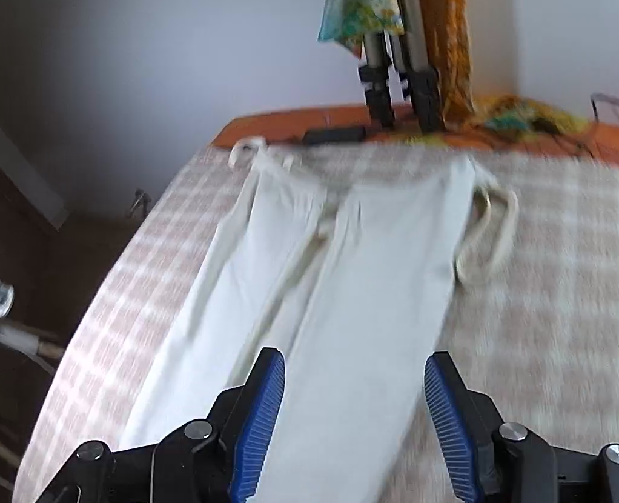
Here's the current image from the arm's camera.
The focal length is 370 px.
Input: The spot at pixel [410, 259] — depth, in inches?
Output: 10.4 in
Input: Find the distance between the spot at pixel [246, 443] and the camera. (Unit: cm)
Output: 7.4 cm
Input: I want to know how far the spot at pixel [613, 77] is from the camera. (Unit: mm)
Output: 240 mm
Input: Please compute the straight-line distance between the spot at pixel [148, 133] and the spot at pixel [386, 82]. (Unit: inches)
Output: 20.7 in
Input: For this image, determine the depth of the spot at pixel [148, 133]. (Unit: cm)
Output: 67.2 cm
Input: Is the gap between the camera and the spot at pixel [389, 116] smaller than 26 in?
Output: Yes
